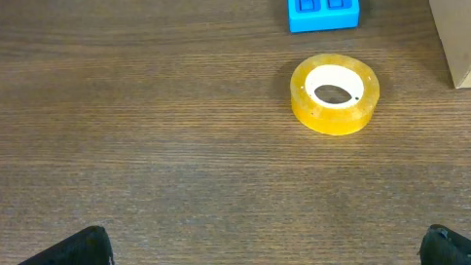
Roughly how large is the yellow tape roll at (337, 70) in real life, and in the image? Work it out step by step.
Real size: about 5.5 cm
Opposite edges: (291, 94), (379, 94)
Size in pixels = 379 - 291 = 88 px
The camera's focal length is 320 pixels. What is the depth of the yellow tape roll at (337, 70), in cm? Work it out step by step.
Distance from the camera = focal length * real size / size in pixels = 320 * 5.5 / 88 = 20.0 cm
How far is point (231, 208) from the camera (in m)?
0.192
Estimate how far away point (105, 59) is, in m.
0.262
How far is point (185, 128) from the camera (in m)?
0.222
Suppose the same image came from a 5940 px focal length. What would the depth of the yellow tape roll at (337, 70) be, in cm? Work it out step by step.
Distance from the camera = focal length * real size / size in pixels = 5940 * 5.5 / 88 = 371.2 cm
